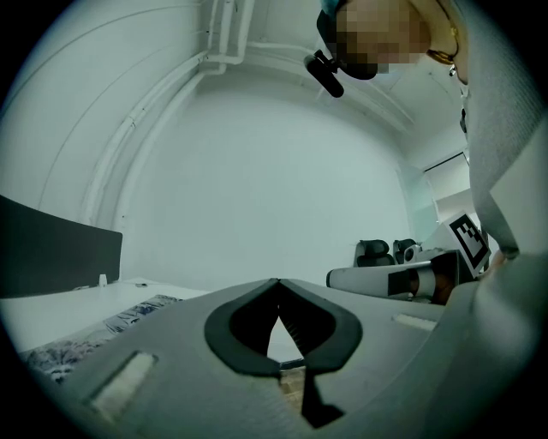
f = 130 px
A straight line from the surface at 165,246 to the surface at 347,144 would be 210 centimetres long.
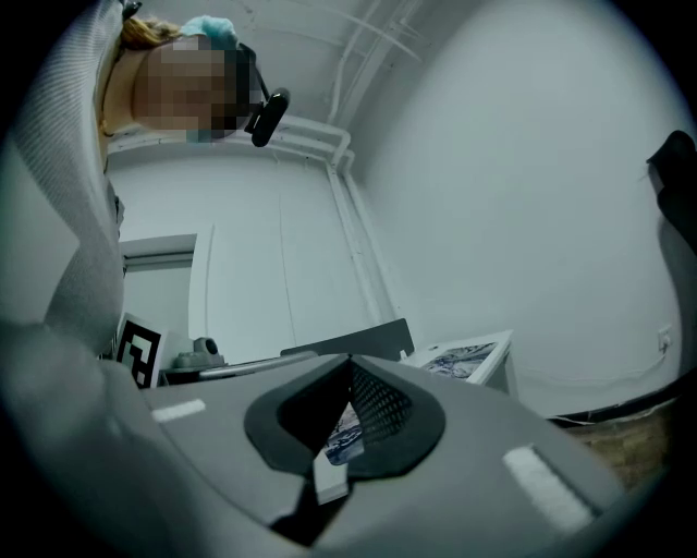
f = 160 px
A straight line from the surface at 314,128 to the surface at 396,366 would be 196 centimetres long.
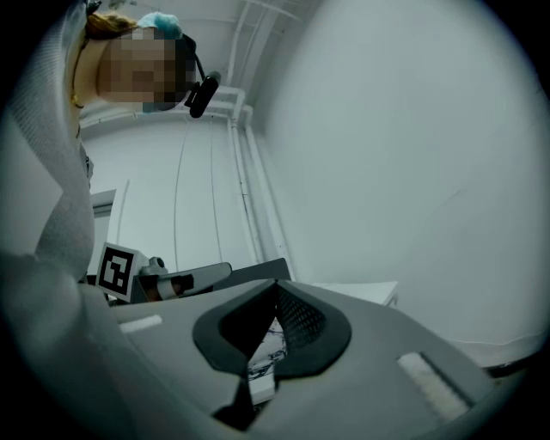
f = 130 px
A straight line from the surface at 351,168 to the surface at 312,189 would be 34 centimetres long.
